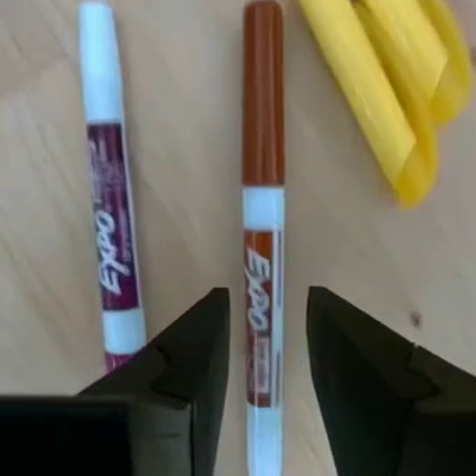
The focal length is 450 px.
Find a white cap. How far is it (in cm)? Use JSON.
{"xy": [99, 49], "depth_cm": 11.5}
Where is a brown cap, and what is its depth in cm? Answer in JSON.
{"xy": [263, 17], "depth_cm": 11.2}
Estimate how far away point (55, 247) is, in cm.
12.6
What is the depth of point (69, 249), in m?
0.127
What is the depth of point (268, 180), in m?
0.115
